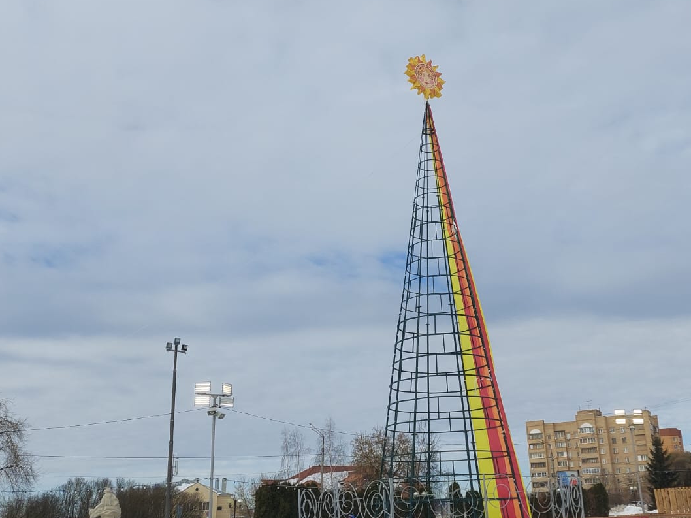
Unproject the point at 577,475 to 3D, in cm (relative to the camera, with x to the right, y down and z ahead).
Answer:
(694, 647, 1823)

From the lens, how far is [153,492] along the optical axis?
58.9m

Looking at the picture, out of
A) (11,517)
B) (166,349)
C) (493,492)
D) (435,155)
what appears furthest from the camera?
(11,517)

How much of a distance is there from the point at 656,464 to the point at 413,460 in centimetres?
4460

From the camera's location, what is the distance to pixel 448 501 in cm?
1317

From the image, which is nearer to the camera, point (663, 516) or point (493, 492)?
point (493, 492)

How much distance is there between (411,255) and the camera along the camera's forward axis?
52.3 ft

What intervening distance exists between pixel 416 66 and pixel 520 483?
1064cm

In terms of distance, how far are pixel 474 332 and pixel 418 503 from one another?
4386 mm

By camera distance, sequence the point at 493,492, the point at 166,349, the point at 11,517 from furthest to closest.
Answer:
the point at 11,517 > the point at 166,349 > the point at 493,492

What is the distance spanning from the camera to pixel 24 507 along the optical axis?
5694 cm

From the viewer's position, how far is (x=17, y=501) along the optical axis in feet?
164

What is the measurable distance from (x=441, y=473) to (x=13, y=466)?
3387cm

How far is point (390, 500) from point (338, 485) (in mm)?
1613

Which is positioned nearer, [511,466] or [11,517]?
[511,466]

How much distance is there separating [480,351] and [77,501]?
56.7 metres

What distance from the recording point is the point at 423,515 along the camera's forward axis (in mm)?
30570

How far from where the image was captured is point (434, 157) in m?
17.0

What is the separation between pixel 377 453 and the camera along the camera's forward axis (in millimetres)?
46420

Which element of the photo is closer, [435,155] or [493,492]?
[493,492]

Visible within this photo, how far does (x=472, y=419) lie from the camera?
14287 millimetres

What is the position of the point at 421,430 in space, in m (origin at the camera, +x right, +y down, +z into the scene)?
(1.79, 4.01, 14.66)

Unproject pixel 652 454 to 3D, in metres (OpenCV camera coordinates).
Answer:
(27.35, 17.42, 53.92)
